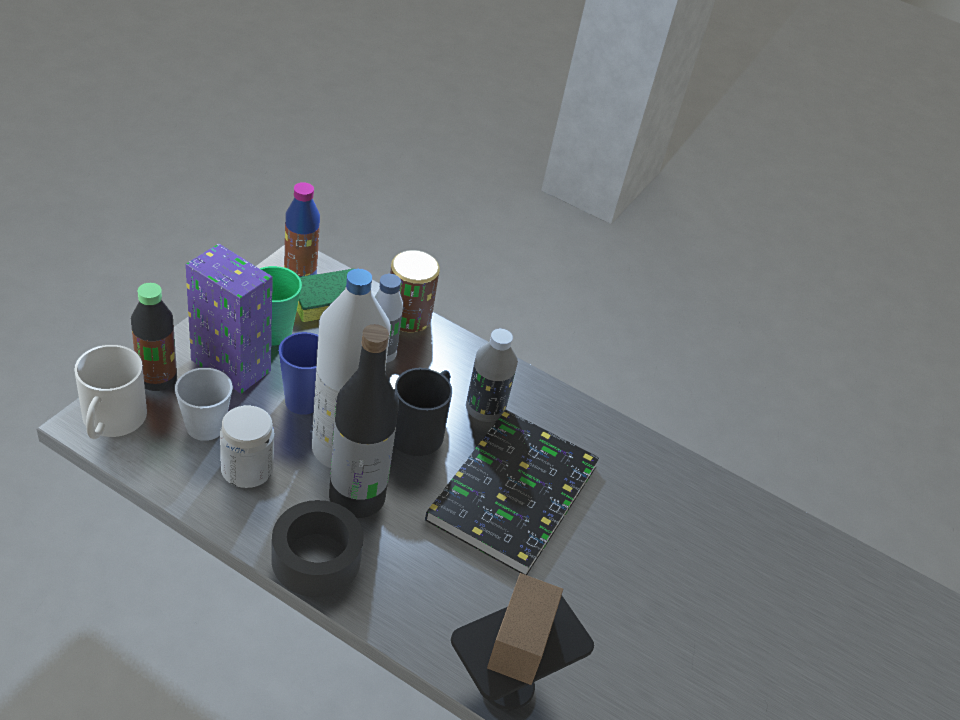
Camera-to-cup seen at x=203, y=394 range?
1. 5.4 metres
2. 3.5 metres
3. 2.3 metres
4. 1.5 metres
=> 4. 1.5 metres
Tell me the depth offset from the spot at pixel x=294, y=224 to the spot at pixel x=785, y=35.
1. 1.8 metres
2. 5.2 metres
3. 3.1 metres
=> 3. 3.1 metres
Range to the mug seen at x=113, y=403?
1. 1.0 metres
2. 1.4 metres
3. 0.7 metres
4. 0.5 metres
=> 2. 1.4 metres
Estimate, in the real 3D scene, the distance from the bottle seen at x=302, y=232 to the mug seen at x=113, y=403.
1. 0.4 metres
2. 0.9 metres
3. 0.2 metres
=> 1. 0.4 metres
Does the camera see the spot at pixel x=148, y=247 from a shorter distance than the bottle seen at x=302, y=232?
1. Yes
2. No
=> 2. No
Between the spot at pixel x=654, y=279 and the spot at pixel x=502, y=582, what's closest to the camera?
1. the spot at pixel x=502, y=582
2. the spot at pixel x=654, y=279
=> 1. the spot at pixel x=502, y=582
